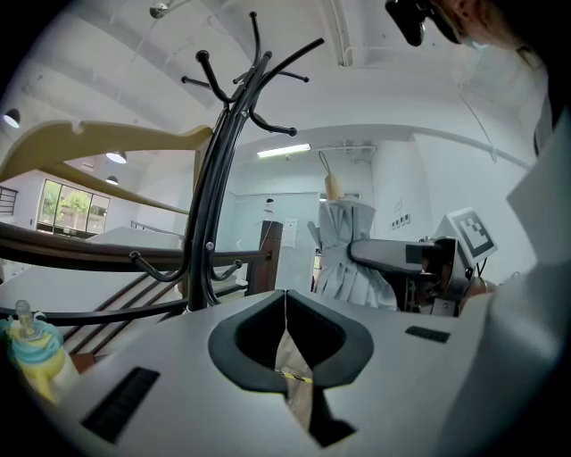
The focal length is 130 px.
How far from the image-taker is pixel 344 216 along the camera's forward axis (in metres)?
0.145

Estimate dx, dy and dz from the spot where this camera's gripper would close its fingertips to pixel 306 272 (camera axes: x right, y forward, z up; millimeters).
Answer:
(477, 2784, -975)

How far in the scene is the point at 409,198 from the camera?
40.60 inches

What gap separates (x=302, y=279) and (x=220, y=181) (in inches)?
119.35

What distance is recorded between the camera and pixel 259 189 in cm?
349.5

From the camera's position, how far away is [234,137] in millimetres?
204

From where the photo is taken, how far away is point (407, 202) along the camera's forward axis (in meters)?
1.070

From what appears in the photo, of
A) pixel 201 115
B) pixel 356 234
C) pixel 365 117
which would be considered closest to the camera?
pixel 356 234

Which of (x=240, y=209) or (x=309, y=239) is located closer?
(x=309, y=239)

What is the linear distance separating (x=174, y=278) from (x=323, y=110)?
1.654 meters

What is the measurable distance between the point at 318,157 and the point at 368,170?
1.224m

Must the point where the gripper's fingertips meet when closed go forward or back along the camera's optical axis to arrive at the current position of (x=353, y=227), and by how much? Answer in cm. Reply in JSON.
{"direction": "forward", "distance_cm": 3.4}

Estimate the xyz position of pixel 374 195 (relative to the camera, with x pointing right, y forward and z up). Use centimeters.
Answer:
(181.8, 240.9, 64.4)

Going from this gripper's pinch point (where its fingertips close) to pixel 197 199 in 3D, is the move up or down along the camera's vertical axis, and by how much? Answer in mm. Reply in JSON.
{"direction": "up", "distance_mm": 95}

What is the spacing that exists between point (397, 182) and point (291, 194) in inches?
90.73

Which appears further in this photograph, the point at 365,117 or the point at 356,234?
the point at 365,117

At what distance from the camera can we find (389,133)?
0.903 m

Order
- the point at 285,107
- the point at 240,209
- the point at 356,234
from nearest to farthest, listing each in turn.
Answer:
1. the point at 356,234
2. the point at 285,107
3. the point at 240,209

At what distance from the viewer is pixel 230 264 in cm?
70.2

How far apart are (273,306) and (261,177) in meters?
3.715

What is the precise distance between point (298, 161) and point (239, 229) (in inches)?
95.54

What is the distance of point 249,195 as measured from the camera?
12.222 ft

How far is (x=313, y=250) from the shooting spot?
2913 millimetres

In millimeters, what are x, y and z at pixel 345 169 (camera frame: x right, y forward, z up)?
(1392, 2789, 1316)

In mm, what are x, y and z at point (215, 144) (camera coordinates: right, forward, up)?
(-119, 196, 142)

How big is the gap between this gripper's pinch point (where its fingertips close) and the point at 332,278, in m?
0.048

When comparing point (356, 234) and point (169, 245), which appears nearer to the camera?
point (356, 234)
